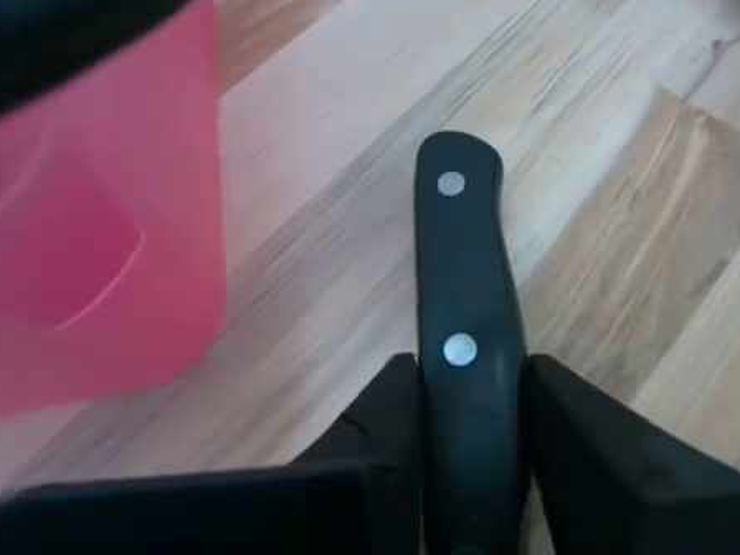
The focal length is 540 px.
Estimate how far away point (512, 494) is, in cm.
8.4
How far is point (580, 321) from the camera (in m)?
0.12
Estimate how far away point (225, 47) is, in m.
0.14
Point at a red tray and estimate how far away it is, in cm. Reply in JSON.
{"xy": [66, 250], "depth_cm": 11.2}
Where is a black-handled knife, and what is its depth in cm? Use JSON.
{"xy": [468, 301], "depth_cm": 9.6}
